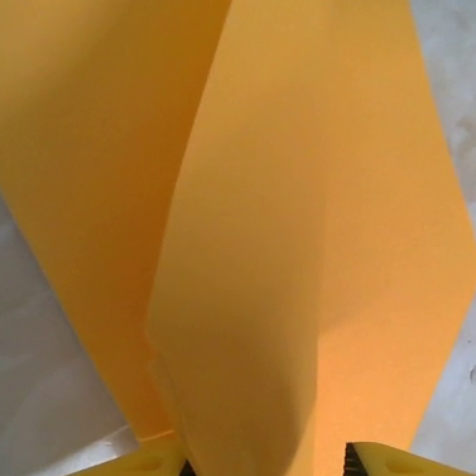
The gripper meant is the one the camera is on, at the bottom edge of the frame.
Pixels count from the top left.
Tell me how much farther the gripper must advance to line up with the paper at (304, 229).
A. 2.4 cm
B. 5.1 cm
A. 2.4 cm
